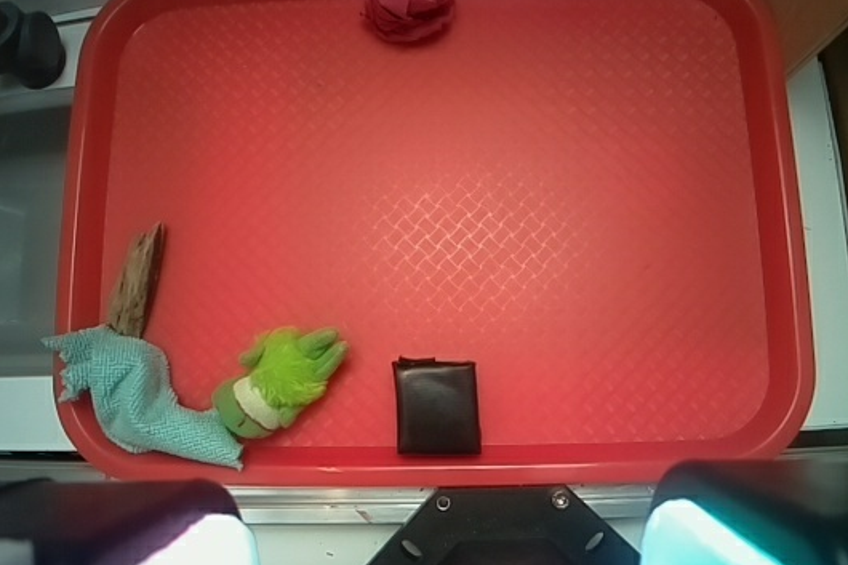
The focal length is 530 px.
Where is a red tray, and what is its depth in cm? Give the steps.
Location: (581, 172)
Edge pixels: (64, 225), (799, 214)
Apparent span = √((799 − 64)² + (225 − 214)²) = 735 px
Physical span ≈ 41.0 cm
Distance = focal length × physical span ÷ apparent span = 530 × 41.0 ÷ 735 = 29.6 cm
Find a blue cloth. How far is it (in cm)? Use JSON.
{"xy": [135, 388], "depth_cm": 26.0}
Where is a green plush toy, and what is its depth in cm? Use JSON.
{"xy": [276, 378], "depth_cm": 25.6}
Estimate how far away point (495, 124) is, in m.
0.303
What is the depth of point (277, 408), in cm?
25.9
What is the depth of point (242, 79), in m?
0.309
